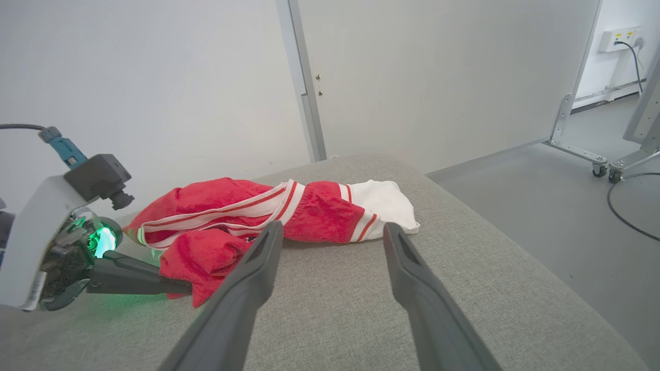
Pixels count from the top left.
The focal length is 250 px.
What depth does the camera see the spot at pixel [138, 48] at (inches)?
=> 17.7 inches.
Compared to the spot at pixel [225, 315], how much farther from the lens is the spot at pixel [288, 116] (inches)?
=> 21.0 inches.
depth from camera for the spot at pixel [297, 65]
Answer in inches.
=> 23.3 inches.
